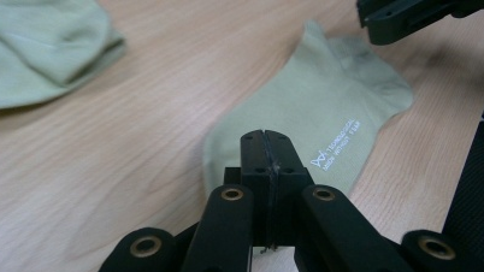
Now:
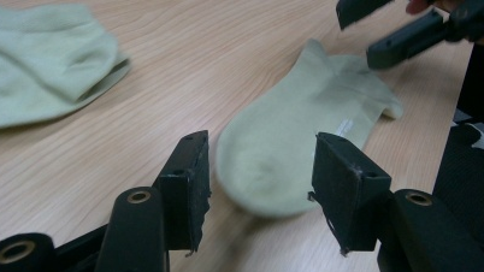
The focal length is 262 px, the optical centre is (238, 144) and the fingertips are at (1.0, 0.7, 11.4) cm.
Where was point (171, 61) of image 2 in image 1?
[171, 41]
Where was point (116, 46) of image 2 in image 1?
[108, 23]
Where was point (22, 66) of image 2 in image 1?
[5, 44]
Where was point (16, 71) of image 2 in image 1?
out of view
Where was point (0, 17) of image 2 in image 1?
out of view
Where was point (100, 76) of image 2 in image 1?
[90, 57]
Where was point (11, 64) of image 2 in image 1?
out of view
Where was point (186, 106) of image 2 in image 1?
[185, 92]
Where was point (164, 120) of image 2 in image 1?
[160, 107]
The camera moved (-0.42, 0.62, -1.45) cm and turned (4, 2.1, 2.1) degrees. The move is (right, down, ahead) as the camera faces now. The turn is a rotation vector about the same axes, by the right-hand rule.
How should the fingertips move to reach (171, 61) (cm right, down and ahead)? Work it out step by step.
Same point in image 1: (171, 41)
Lens distortion: small
With the camera's turn undone = (171, 41) rotated by (-4, -2.1, -2.1) degrees = (159, 63)
Disparity in x = 159 - 171 = -12 px
Pixels from centre = 159 - 238 = -79 px
Depth = (focal length · move right - pixels from centre · move ahead) / disparity = (262 · (-0.42) - (-79) · (-1.45)) / (-12) = (-110.04 - 114.55) / (-12) = -224.59 / (-12) = 18.7 cm
Right of the camera = (x - centre x) · depth / focal length = (171 - 238) · 18.7 / 262 = -4.8 cm
Down from the camera = (y - centre y) · depth / focal length = (61 - 144) · 18.7 / 262 = -5.9 cm
From the fingertips = (right, down, depth) - fingertips = (-4.8, -5.9, 18.7) - (1.0, 0.7, 11.4) = (-5.8, -6.6, 7.3) cm
Between the fingers? no
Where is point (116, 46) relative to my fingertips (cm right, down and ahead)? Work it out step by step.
Same point in image 1: (108, 23)
Lens distortion: small
With the camera's turn undone = (108, 23) rotated by (-4, -2.1, -2.1) degrees = (96, 47)
Disparity in x = 96 - 116 = -20 px
Pixels from centre = 96 - 238 = -142 px
Depth = (focal length · move right - pixels from centre · move ahead) / disparity = (262 · (-0.42) - (-142) · (-1.45)) / (-20) = (-110.04 - 205.9) / (-20) = -315.94 / (-20) = 15.8 cm
Right of the camera = (x - centre x) · depth / focal length = (116 - 238) · 15.8 / 262 = -7.4 cm
Down from the camera = (y - centre y) · depth / focal length = (46 - 144) · 15.8 / 262 = -5.9 cm
From the fingertips = (right, down, depth) - fingertips = (-7.4, -5.9, 15.8) - (1.0, 0.7, 11.4) = (-8.4, -6.6, 4.4) cm
Between the fingers? no
